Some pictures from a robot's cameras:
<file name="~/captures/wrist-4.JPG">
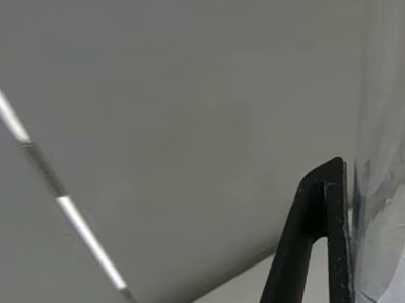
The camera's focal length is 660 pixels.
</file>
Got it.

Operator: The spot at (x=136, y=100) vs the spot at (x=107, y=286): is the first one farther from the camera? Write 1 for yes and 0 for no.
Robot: 0
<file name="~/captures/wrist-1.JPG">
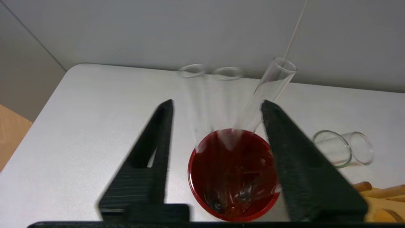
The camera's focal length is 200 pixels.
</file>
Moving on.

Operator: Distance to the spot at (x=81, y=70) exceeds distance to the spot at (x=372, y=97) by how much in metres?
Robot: 0.069 m.
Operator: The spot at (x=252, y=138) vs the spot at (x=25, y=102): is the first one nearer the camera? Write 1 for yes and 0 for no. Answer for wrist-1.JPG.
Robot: 1
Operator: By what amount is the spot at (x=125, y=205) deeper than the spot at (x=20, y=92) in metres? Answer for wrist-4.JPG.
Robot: 0.081 m.
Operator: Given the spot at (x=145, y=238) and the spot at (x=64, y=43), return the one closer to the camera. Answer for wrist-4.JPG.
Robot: The spot at (x=64, y=43).
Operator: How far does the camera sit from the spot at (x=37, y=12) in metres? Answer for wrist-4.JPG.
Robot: 0.335 m.
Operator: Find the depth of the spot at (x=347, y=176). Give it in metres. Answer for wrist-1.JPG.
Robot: 0.258 m.
